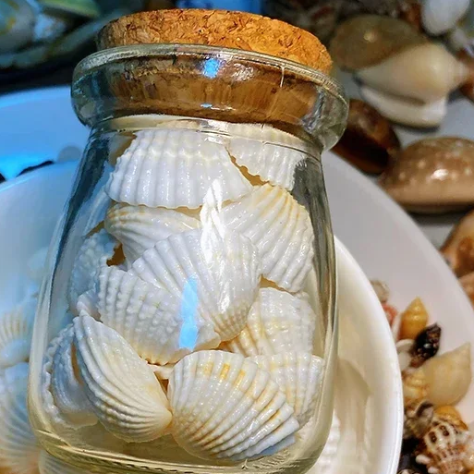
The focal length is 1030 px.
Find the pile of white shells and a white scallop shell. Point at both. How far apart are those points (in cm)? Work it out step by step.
Pile of white shells: pixel (191, 304), depth ~ 18.9 cm
White scallop shell: pixel (175, 171), depth ~ 19.8 cm
Offset across the image ~ 2.5 cm
Depth offset = 19.8 - 18.9 = 0.9 cm
Distance = sqrt(offset across the image**2 + depth offset**2) = sqrt(2.5**2 + 0.9**2) = 2.7 cm
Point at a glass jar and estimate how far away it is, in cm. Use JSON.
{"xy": [191, 261], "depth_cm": 19.1}
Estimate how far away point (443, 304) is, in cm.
26.8
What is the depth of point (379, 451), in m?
0.215
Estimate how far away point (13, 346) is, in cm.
23.7
